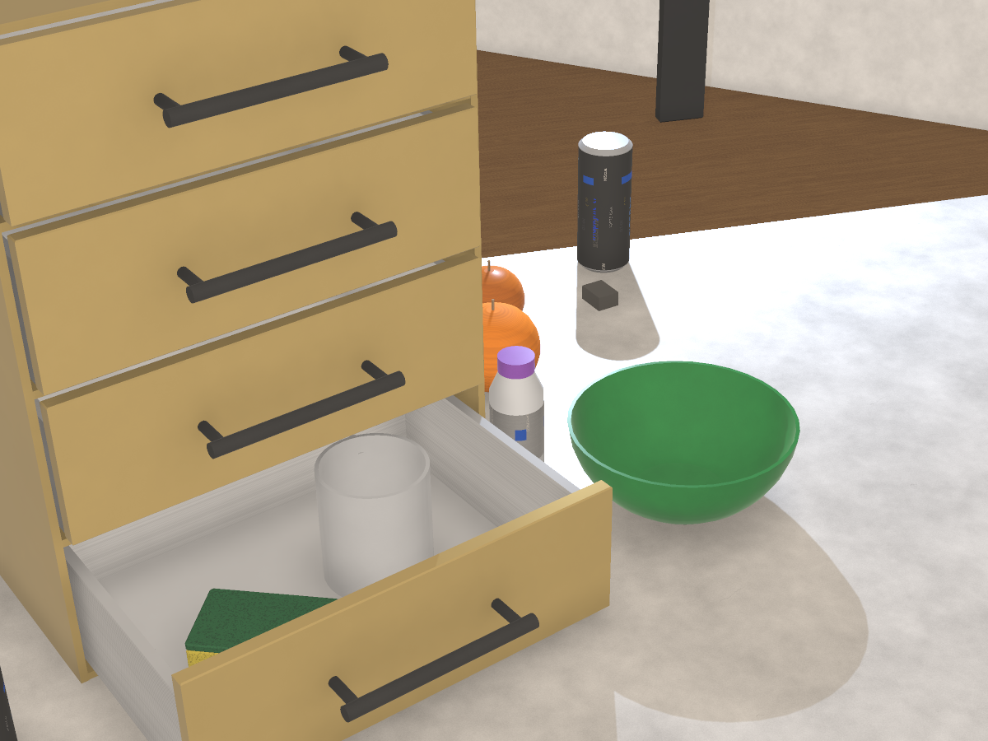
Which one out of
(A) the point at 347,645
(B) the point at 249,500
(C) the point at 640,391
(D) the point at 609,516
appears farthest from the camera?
(C) the point at 640,391

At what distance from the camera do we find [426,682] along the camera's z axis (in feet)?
3.363

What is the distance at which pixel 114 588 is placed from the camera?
119.1 cm

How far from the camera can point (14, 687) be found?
43.85 inches

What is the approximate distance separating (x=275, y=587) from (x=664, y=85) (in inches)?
116.33

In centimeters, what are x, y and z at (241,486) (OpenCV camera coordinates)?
(-19.5, 8.9, 124.3)

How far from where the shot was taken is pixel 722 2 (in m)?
4.082

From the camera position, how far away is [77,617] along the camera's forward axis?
1108 millimetres

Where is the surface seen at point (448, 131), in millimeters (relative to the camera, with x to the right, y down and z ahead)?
(-31, -162, 1091)

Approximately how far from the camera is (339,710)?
1.040m

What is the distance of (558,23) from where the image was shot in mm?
4320

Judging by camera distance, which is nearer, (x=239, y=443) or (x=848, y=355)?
(x=239, y=443)

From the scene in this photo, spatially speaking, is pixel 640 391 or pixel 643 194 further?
pixel 643 194

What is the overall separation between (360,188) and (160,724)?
1.210ft

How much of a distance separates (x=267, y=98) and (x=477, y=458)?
0.384 m

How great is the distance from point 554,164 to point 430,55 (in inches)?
109.06

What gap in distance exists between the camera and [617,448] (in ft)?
4.339

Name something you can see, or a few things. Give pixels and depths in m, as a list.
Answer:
- can [604, 201]: 1.576 m
- block [600, 295]: 1.552 m
